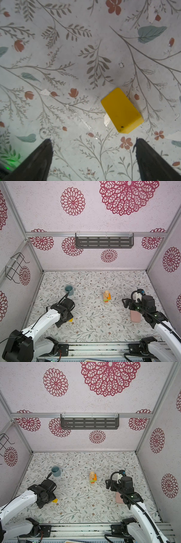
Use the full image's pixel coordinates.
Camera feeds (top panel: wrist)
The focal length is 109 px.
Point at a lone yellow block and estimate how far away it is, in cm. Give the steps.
Pixel: (122, 110)
Edges: (111, 119), (131, 103)
Size in the image = √((131 − 111)² + (119 − 103)²) = 26 px
Real size ≈ 2.9 cm
Distance = focal length × real size ÷ size in the image = 109 × 2.9 ÷ 26 = 12.2 cm
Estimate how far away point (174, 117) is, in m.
0.15
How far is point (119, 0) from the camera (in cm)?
11.8
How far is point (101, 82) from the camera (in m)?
0.14
